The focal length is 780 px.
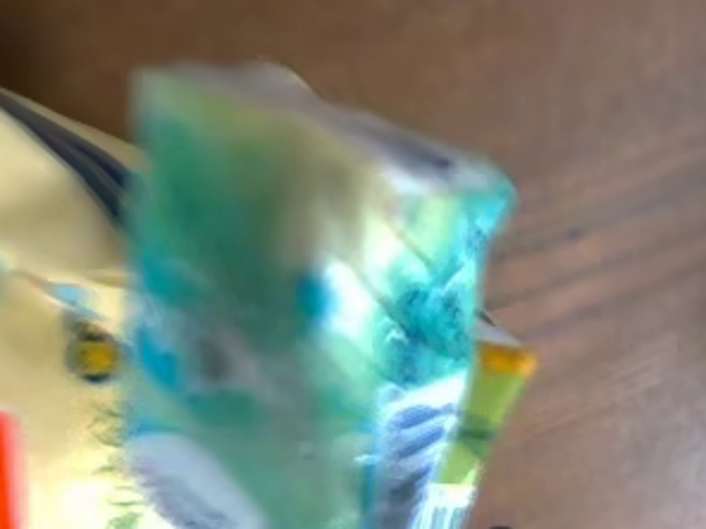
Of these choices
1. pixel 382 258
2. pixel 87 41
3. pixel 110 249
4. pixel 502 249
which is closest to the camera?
pixel 382 258

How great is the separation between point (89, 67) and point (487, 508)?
145mm

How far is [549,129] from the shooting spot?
187mm

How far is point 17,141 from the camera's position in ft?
0.453

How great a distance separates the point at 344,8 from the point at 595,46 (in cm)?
5.9

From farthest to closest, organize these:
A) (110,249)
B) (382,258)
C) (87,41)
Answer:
(87,41) > (110,249) > (382,258)

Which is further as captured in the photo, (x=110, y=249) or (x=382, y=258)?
(x=110, y=249)

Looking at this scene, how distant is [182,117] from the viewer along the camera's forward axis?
0.353 feet

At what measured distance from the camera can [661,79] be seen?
0.189 metres

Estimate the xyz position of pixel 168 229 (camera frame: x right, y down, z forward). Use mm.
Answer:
(-27, -5, 111)

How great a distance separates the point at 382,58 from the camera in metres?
0.179

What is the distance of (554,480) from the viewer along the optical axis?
7.96 inches

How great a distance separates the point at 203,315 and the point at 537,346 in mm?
109

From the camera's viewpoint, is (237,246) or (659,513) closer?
(237,246)

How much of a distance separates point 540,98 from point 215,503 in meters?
0.121

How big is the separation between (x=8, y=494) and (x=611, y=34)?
0.166 metres

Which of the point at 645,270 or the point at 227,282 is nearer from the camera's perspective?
the point at 227,282

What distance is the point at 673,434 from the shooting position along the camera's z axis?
0.204 meters

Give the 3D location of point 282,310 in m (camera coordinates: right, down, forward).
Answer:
(-0.009, 0.006, 0.102)

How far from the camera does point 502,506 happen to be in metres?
0.201

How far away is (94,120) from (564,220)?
0.370ft

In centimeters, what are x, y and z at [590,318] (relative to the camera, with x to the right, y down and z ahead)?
(5.8, 1.4, 19.6)

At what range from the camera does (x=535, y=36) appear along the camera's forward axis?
18.3 centimetres
